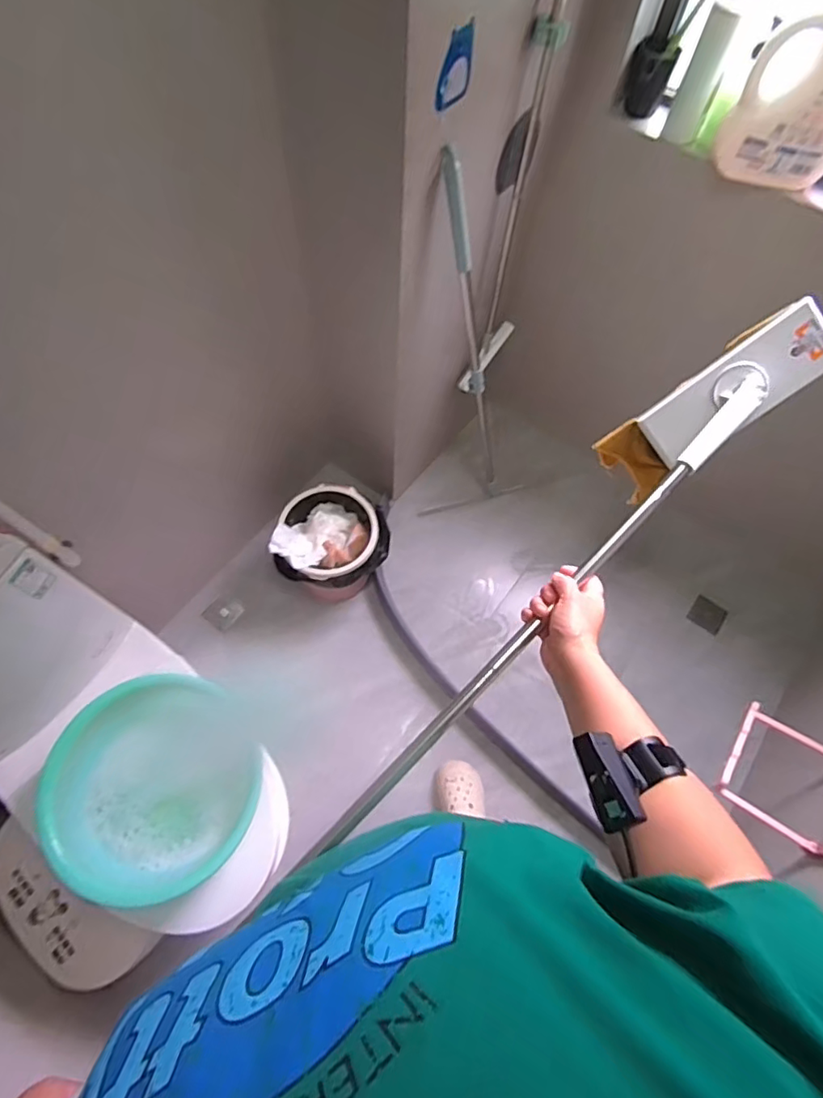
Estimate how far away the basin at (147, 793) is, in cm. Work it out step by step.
Opposite edges: (149, 674), (147, 908)
Physical span ≈ 41.0 cm
Span in pixels = √((149 - 147)² + (908 - 674)²) = 234 px
Focal length ≈ 550 px
Depth = focal length · physical span / span in pixels = 550 · 41.0 / 234 = 96.4 cm
